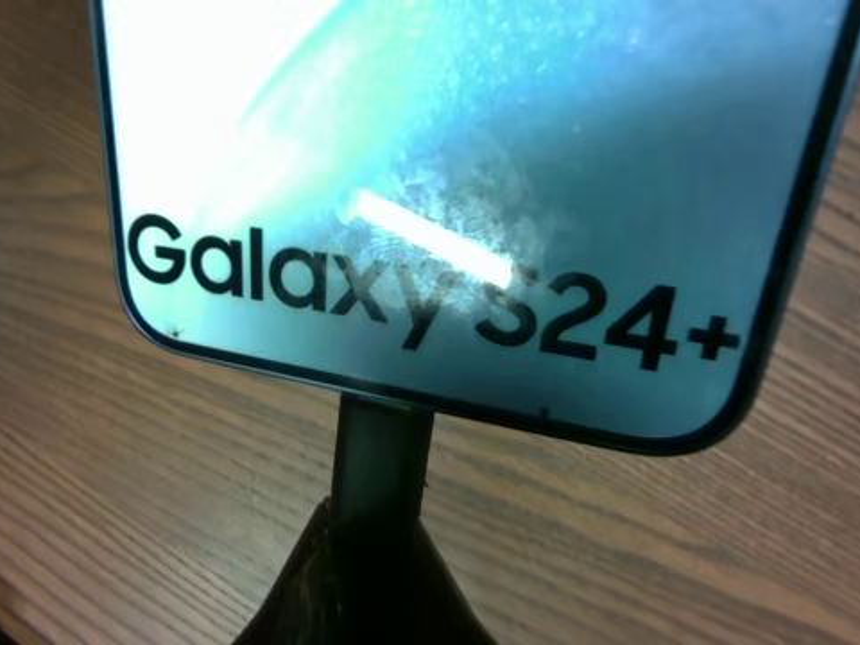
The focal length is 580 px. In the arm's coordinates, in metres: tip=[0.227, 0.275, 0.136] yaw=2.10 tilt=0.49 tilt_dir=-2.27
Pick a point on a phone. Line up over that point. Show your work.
Phone: pixel (466, 197)
Where the gripper would land: (444, 419)
Error right in the picture ≈ 0.016 m
Error up in the picture ≈ 0.046 m
Picture right, in the arm's axes = (cos(yaw), sin(yaw)) = (cos(2.10), sin(2.10)) = (-0.505, 0.863)
Picture up, in the arm's axes = (-sin(yaw), cos(yaw)) = (-0.863, -0.505)
Move = error right * picture right + error up * picture up = 0.016 * (-0.505, 0.863) + 0.046 * (-0.863, -0.505) = (-0.048, -0.009) m
New position = tip + move = (0.227, 0.275) + (-0.048, -0.009) = (0.179, 0.266) m
Distance to move = sqrt((-0.048)^2 + (-0.009)^2) = 0.049 m
Lined up to begin with (within 0.02 m)? 0.049 >= 0.02, so no
